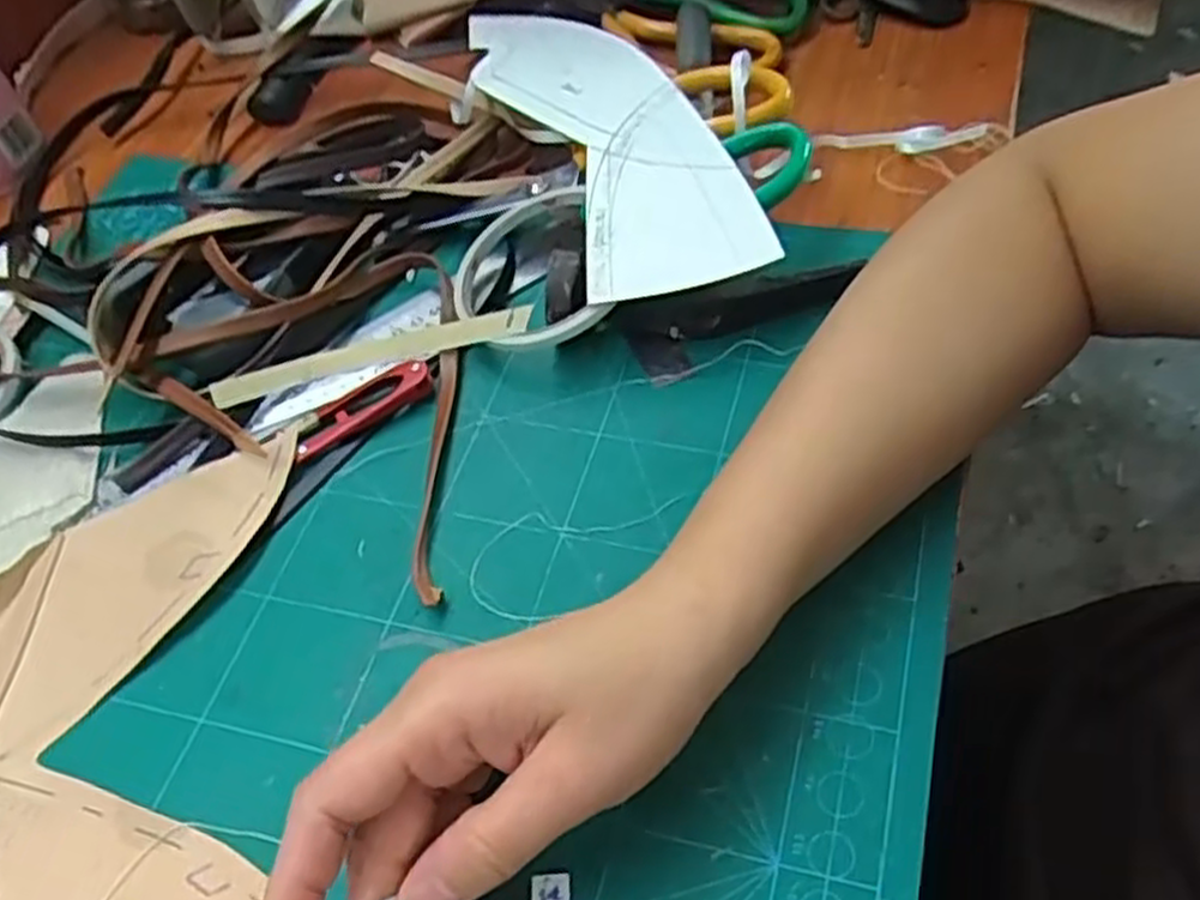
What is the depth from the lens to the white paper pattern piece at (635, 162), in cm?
45.0
